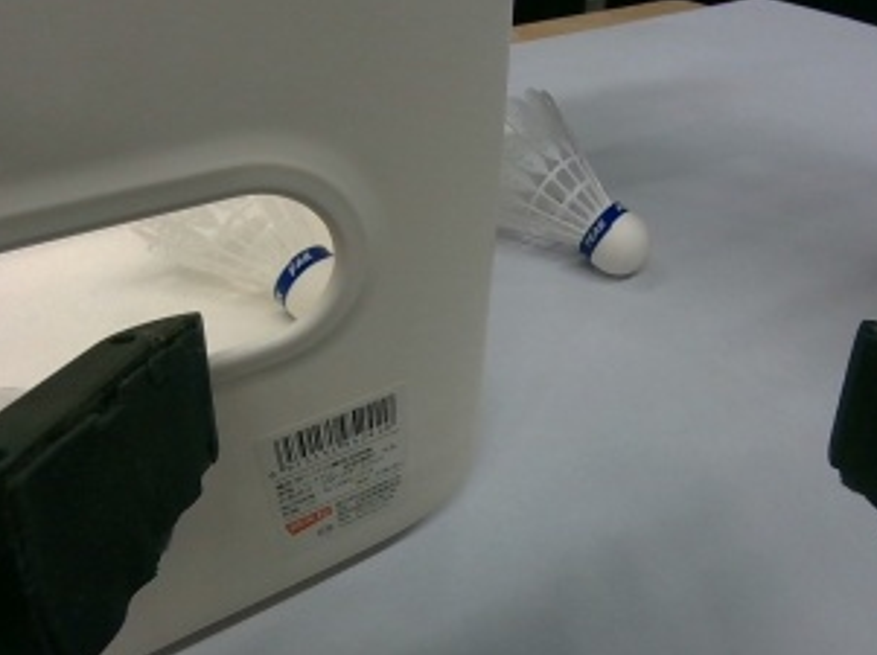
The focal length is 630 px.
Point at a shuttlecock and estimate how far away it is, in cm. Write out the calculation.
Pixel: (575, 199)
Edges: (508, 234), (592, 172)
Size in the image = sqrt((592 - 508)^2 + (234 - 172)^2) = 104 px
True size: about 4.5 cm
Distance = focal length * true size / size in the image = 630 * 4.5 / 104 = 27.3 cm
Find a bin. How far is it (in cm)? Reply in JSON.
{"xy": [138, 85], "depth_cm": 7.6}
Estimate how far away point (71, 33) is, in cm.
7.0
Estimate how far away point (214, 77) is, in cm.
8.1
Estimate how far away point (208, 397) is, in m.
0.088
